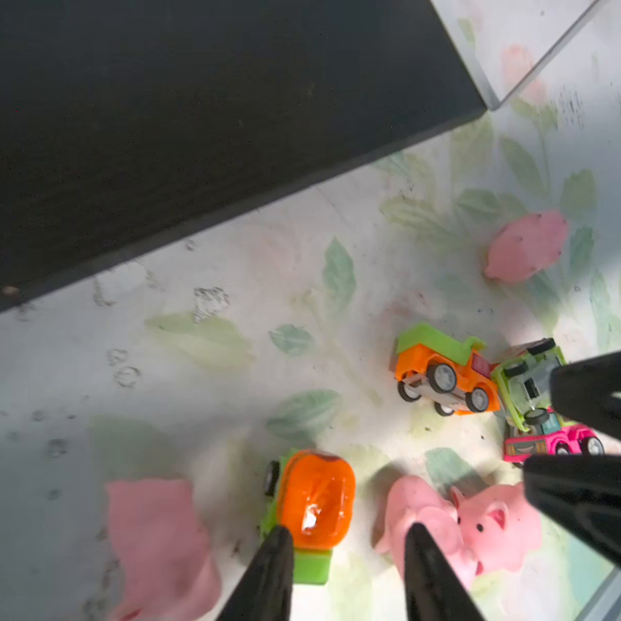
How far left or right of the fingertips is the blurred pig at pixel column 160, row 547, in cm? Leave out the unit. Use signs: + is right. -5.8
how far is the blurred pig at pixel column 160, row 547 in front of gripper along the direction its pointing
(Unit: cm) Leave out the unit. 0.6
